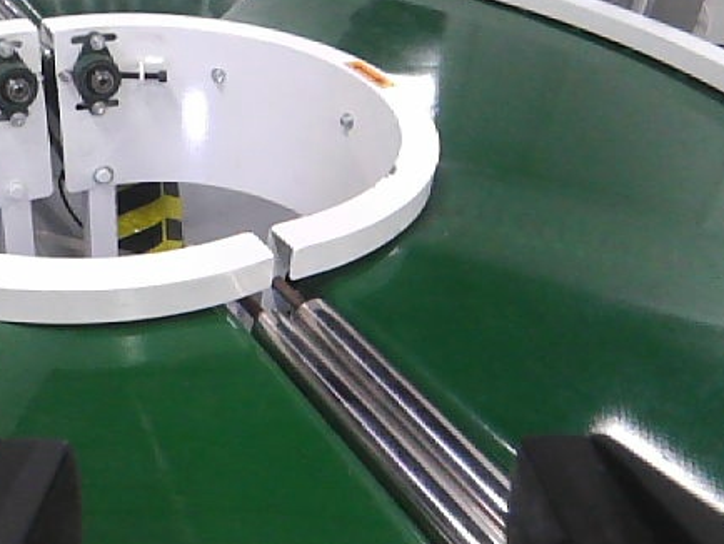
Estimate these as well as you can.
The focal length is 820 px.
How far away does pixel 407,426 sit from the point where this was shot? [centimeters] The depth is 57 centimeters.
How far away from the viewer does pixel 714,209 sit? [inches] Looks like 36 inches.
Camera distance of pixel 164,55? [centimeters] It's 105 centimeters away.
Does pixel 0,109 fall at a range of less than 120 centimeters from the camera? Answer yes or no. yes
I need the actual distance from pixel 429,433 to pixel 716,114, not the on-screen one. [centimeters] Just about 77 centimeters.
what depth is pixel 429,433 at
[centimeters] 57 centimeters.
